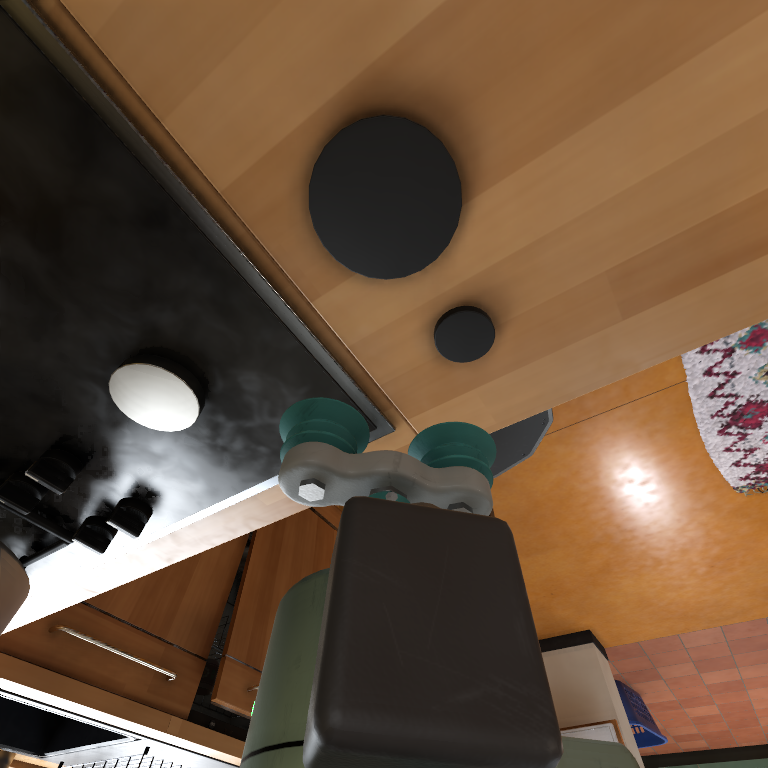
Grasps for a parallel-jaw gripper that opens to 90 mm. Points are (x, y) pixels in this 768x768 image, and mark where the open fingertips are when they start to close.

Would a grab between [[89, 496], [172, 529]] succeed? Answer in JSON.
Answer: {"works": true}

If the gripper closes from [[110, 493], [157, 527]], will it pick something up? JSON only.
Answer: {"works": true}

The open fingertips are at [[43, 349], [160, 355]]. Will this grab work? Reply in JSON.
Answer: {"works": false, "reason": "finger_hits_object"}

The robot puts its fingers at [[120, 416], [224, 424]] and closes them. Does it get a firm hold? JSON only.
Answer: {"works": false, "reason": "slips"}

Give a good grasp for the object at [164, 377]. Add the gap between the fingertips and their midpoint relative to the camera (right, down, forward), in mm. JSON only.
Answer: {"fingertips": [[104, 358], [212, 421]], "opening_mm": 85, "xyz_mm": [-165, 6, 307]}

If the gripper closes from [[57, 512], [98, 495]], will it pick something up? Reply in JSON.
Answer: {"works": false, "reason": "misses"}

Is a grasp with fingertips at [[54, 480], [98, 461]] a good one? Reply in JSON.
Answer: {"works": true}

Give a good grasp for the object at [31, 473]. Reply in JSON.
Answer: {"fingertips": [[24, 442], [94, 484]]}

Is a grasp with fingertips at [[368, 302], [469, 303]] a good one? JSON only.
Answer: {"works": false, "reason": "finger_hits_object"}

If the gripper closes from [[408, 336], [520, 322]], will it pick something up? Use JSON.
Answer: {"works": true}

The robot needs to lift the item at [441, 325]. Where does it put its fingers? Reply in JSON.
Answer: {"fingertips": [[418, 343], [509, 320]]}

